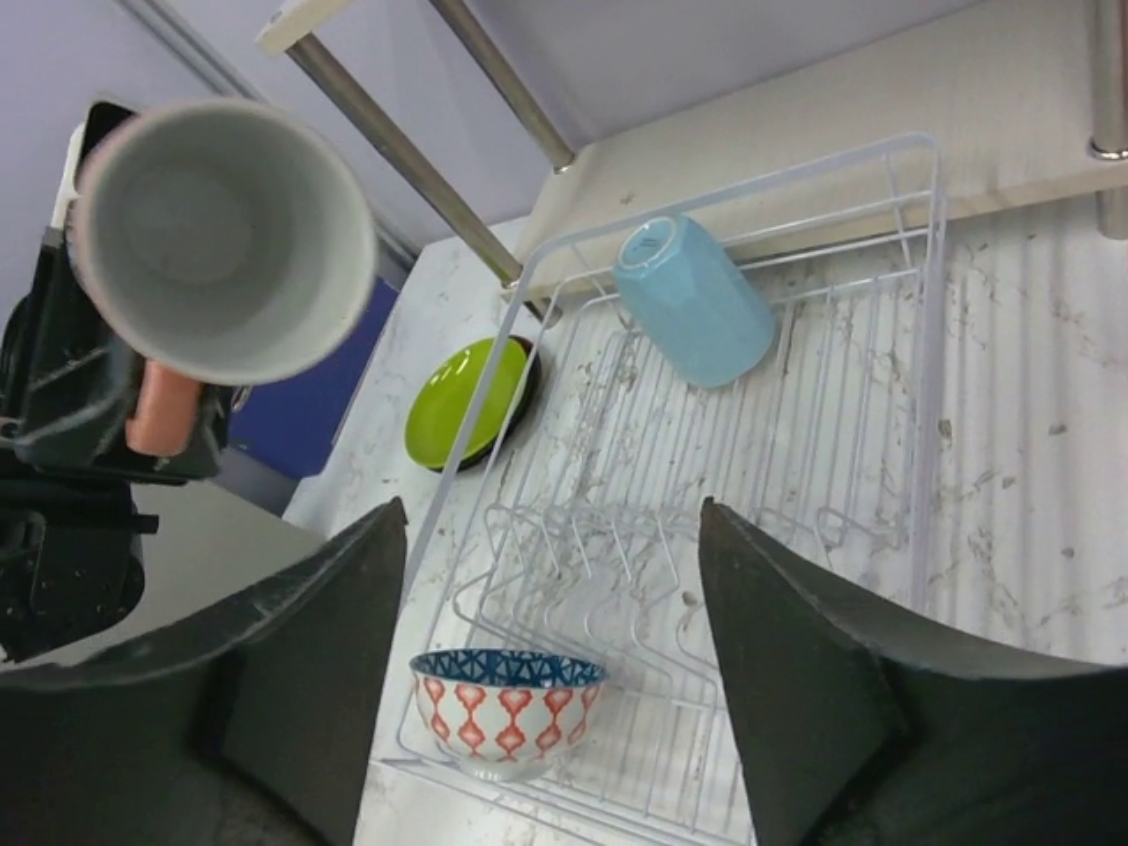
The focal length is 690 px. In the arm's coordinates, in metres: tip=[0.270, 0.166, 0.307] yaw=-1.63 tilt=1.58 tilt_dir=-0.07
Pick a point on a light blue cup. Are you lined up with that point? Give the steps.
Light blue cup: pixel (682, 289)
Going straight down, the gripper lands at: (899, 792)
Error right in the image ≈ -0.017 m
Error up in the image ≈ 0.277 m
Image right, in the arm's axes = (cos(yaw), sin(yaw)) = (cos(-1.63), sin(-1.63)) = (-0.059, -0.998)
Image up, in the arm's axes = (-sin(yaw), cos(yaw)) = (0.998, -0.059)
Move = error right × image right + error up × image up = -0.017 × (-0.059, -0.998) + 0.277 × (0.998, -0.059) = (0.277, 0.001) m
New position = tip + move = (0.270, 0.166) + (0.277, 0.001) = (0.547, 0.167) m
Length of the move = √(0.277² + 0.001²) = 0.277 m
Lined up (within 0.02 m)? 0.277 ≥ 0.02, so no
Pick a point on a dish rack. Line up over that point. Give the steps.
Dish rack: pixel (816, 445)
Going straight down, the gripper lands at: (899, 792)
Error right in the image ≈ 0.015 m (measured parallel to the ground, though from here the point appears left of the landing spot)
Error up in the image ≈ 0.207 m
Image right, in the arm's axes = (cos(yaw), sin(yaw)) = (cos(-1.63), sin(-1.63)) = (-0.059, -0.998)
Image up, in the arm's axes = (-sin(yaw), cos(yaw)) = (0.998, -0.059)
Move = error right × image right + error up × image up = 0.015 × (-0.059, -0.998) + 0.207 × (0.998, -0.059) = (0.206, -0.027) m
New position = tip + move = (0.270, 0.166) + (0.206, -0.027) = (0.476, 0.139) m
Length of the move = √(0.206² + (-0.027)²) = 0.208 m
Lined up before the move (within 0.02 m)? 0.208 ≥ 0.02, so no
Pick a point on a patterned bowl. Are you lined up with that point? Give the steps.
Patterned bowl: pixel (503, 709)
Going straight down, the gripper lands at: (899, 792)
Error right in the image ≈ -0.154 m
Error up in the image ≈ 0.039 m
Image right, in the arm's axes = (cos(yaw), sin(yaw)) = (cos(-1.63), sin(-1.63)) = (-0.059, -0.998)
Image up, in the arm's axes = (-sin(yaw), cos(yaw)) = (0.998, -0.059)
Move = error right × image right + error up × image up = -0.154 × (-0.059, -0.998) + 0.039 × (0.998, -0.059) = (0.048, 0.151) m
New position = tip + move = (0.270, 0.166) + (0.048, 0.151) = (0.318, 0.317) m
Length of the move = √(0.048² + 0.151²) = 0.158 m
Lined up (within 0.02 m)? 0.158 ≥ 0.02, so no
